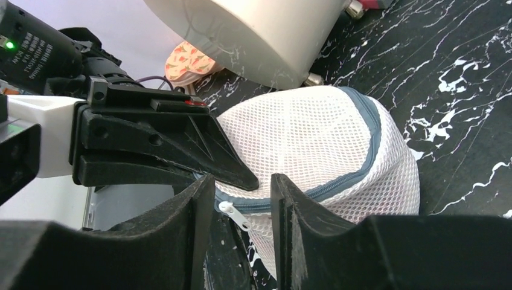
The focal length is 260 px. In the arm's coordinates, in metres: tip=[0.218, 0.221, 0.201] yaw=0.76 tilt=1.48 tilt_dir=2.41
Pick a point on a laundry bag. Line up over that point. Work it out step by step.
Laundry bag: at (317, 134)
Spot straight below the gripper: (360, 237)
Gap right in the image ~ 0.015 m (as if seen from straight overhead; perspective puts the point's pixel left of the landing spot)
Gap up in the image ~ 0.067 m
Image right, in the arm's axes = (cos(yaw), sin(yaw)) = (cos(0.76), sin(0.76)) = (0.725, 0.689)
Image up, in the arm's axes = (-sin(yaw), cos(yaw)) = (-0.689, 0.725)
Move = gap right * image right + gap up * image up = 0.015 * (0.725, 0.689) + 0.067 * (-0.689, 0.725) = (-0.035, 0.059) m
New position = tip + move = (0.218, 0.221) + (-0.035, 0.059) = (0.183, 0.280) m
Distance to move = sqrt((-0.035)**2 + 0.059**2) = 0.069 m
Lined up to begin with (within 0.02 m)? 0.069 >= 0.02, so no
